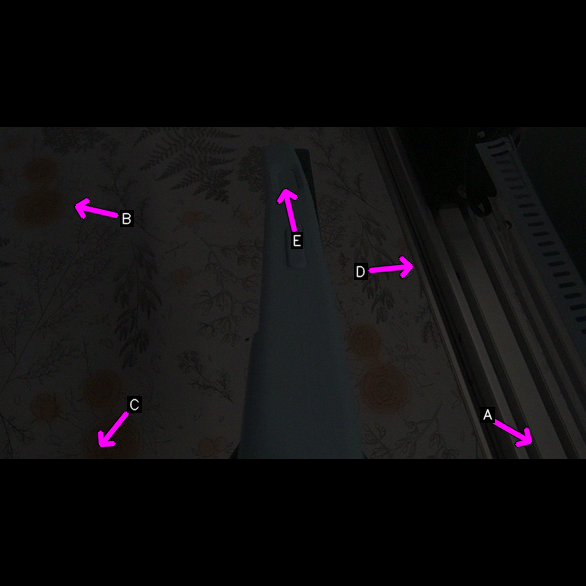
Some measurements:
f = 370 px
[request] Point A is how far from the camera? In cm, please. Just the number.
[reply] 27.9
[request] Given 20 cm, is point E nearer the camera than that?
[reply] yes
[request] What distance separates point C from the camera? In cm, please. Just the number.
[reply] 25.0
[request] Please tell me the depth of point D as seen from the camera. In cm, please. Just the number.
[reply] 33.2
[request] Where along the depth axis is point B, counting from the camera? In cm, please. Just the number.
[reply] 32.3
